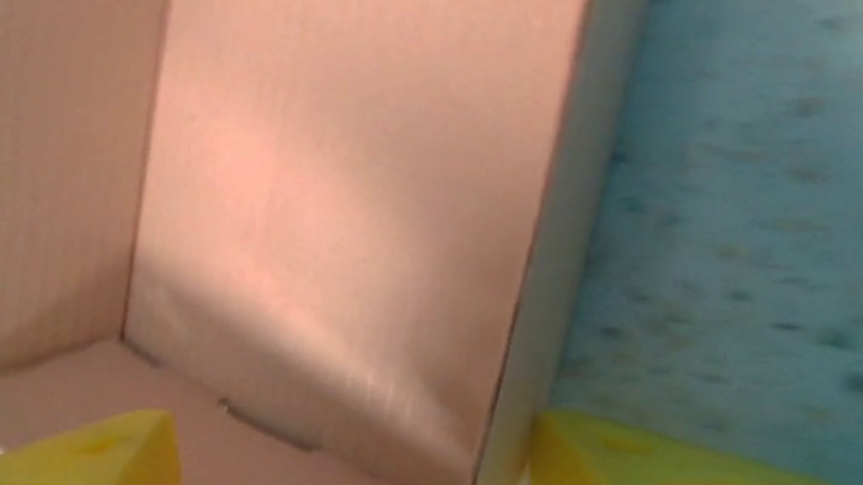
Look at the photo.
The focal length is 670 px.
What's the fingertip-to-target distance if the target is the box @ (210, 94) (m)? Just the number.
0.077
